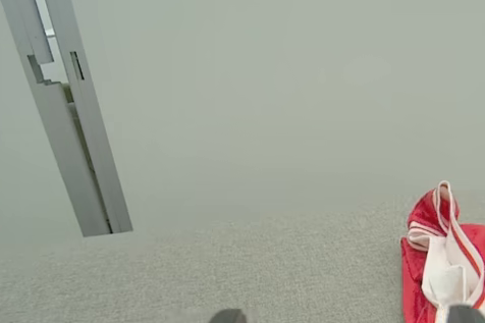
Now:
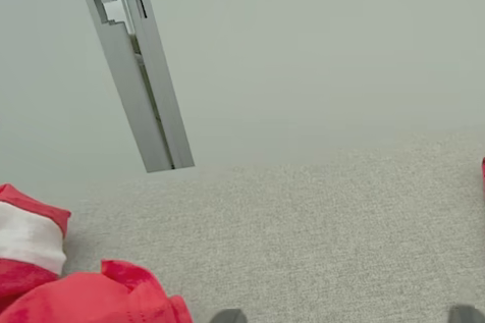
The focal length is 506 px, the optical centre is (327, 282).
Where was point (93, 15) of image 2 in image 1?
[28, 76]
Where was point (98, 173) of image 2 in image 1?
[29, 230]
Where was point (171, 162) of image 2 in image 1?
[109, 227]
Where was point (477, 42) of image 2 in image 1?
[407, 113]
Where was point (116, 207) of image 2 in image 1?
[36, 281]
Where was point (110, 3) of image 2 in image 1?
[47, 64]
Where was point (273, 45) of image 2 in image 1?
[211, 110]
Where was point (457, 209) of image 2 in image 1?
[375, 290]
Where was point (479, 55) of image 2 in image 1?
[409, 125]
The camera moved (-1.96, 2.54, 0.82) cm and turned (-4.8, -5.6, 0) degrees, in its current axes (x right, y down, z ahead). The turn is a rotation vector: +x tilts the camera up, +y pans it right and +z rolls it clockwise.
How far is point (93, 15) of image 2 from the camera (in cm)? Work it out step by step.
Match in image 1: (28, 76)
Lens distortion: too large to triangulate
Depth ≈ 66.2 cm
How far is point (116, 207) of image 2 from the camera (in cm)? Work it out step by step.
Match in image 1: (36, 281)
Lens distortion: small
With the camera's turn undone = (36, 281) rotated by (4.8, 5.6, 0) degrees = (98, 240)
Disparity in y = 240 - 207 = 33 px
Pixels from centre = 240 - 282 = -42 px
Depth = (focal length · move down - pixels from centre · move ahead) / disparity = (506 · 2.54 - (-42) · 0.82) / 33 = (1285.24 - (-34.44)) / 33 = 1319.68 / 33 = 40.0 cm
